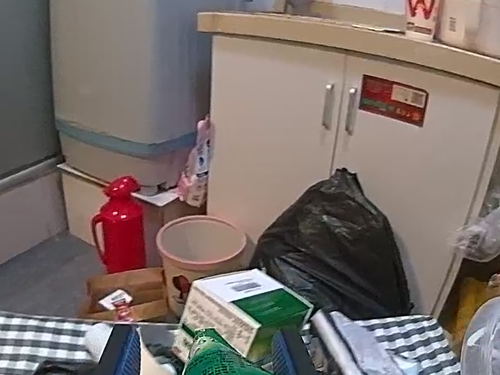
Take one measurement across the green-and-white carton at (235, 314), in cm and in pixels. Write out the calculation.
True size: about 11.4 cm
Endpoints: (183, 312), (308, 317)
Size in the image = sqrt((308 - 183)^2 + (317 - 312)^2) = 125 px
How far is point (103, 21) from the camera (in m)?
1.02
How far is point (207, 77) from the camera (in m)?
1.15
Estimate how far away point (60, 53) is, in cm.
118.3
